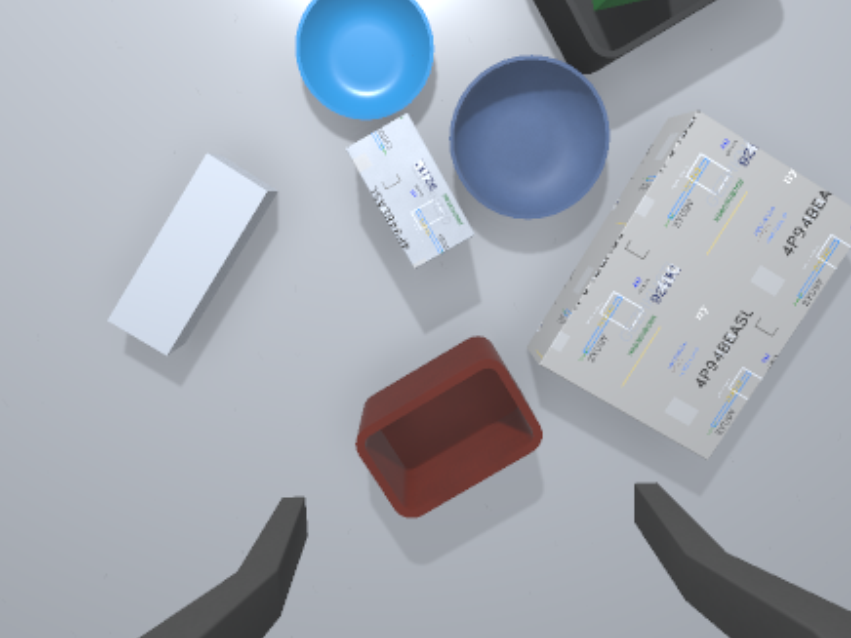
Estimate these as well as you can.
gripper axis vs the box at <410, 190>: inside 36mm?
no
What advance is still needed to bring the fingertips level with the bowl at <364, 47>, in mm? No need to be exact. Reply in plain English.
The forward distance from the fingertips along the gripper's pointing direction to the bowl at <364, 47> is 325mm.
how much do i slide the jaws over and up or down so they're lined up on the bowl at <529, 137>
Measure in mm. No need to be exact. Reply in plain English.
The alignment correction needed for the bowl at <529, 137> in the gripper's frame is 75mm to the right and 111mm up.
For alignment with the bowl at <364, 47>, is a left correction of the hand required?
yes
